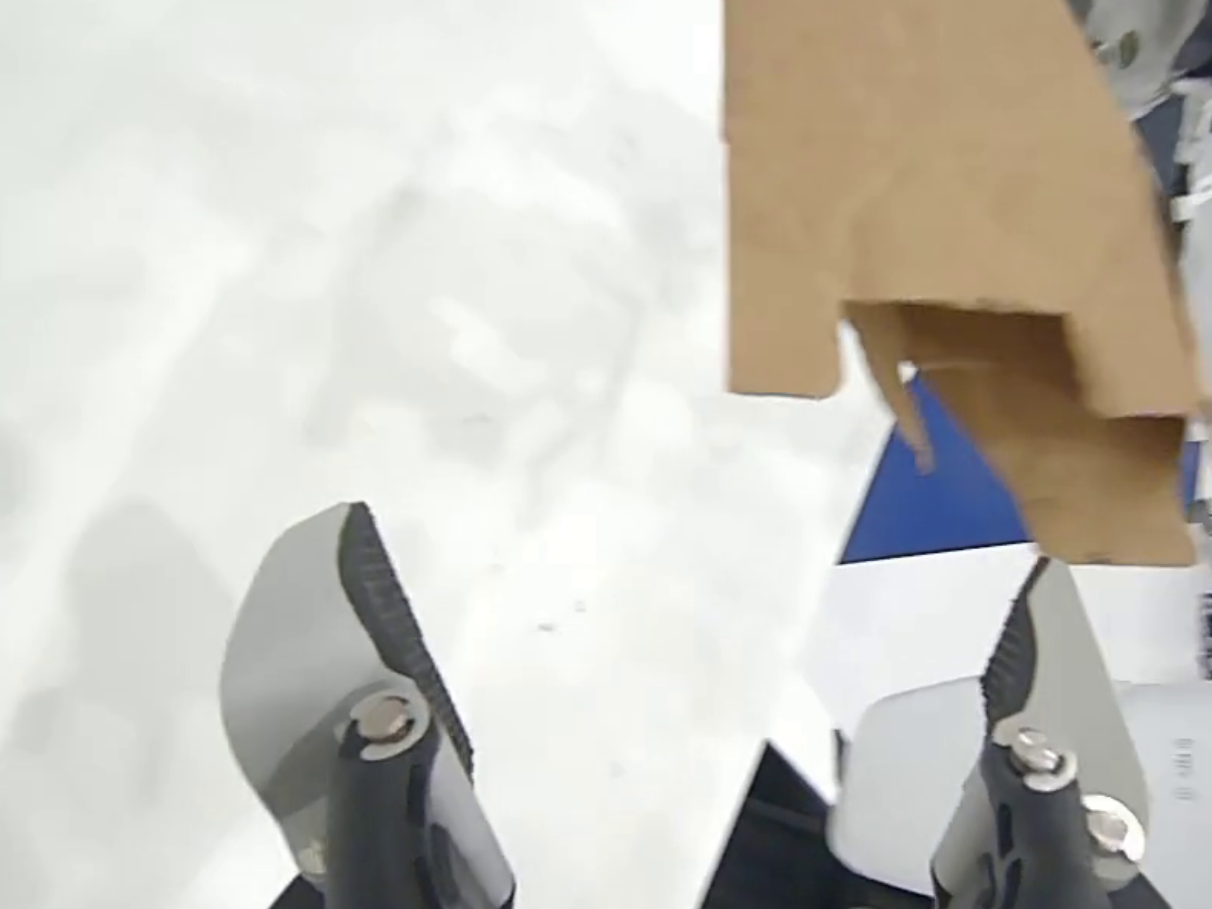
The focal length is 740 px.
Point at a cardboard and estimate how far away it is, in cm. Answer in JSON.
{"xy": [944, 183], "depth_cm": 13.7}
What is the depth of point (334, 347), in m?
0.258
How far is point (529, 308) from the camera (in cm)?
32.8
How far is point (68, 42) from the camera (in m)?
0.202
